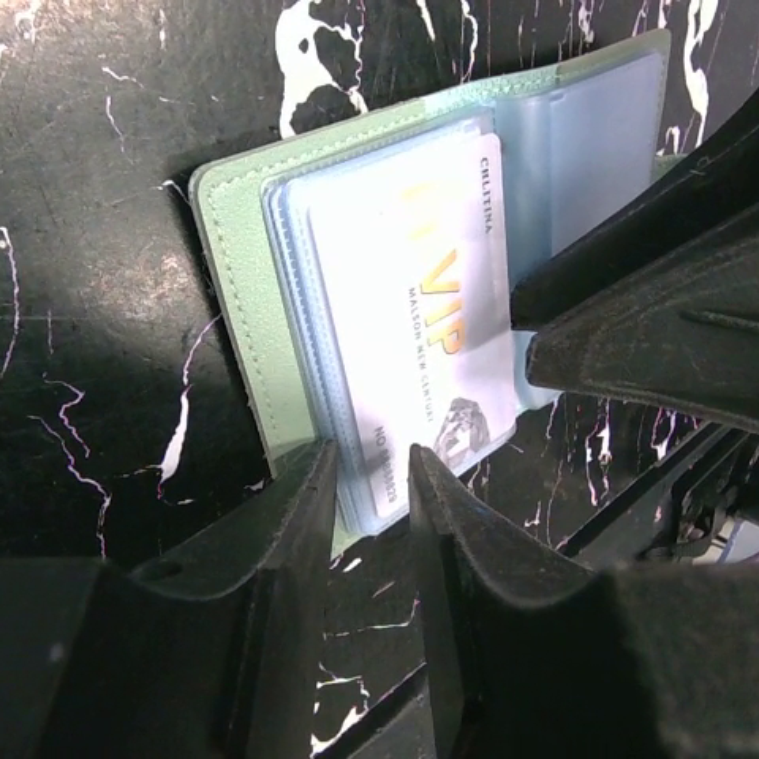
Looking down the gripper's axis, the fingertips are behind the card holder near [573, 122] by 7.3 cm.
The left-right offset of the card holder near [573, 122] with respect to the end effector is 5.2 cm to the right.
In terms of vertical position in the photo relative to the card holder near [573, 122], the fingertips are further down.
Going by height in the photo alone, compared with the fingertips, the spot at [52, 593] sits lower.
